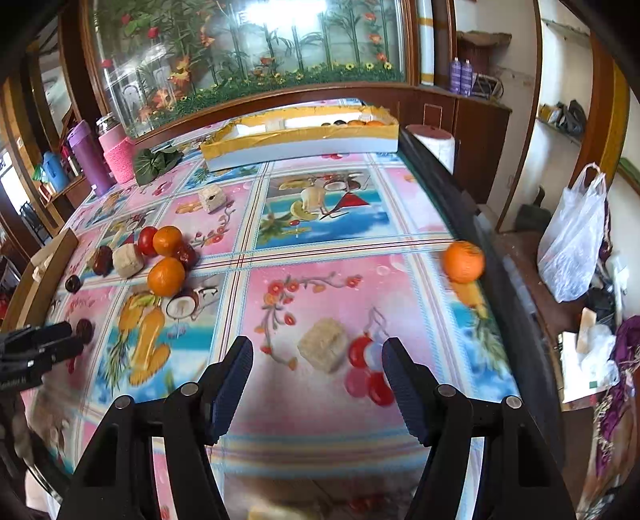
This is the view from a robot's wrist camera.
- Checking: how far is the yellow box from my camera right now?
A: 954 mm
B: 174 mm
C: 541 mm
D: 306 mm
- D
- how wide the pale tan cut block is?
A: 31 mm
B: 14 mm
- A
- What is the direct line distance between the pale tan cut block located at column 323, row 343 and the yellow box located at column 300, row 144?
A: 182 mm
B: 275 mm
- B
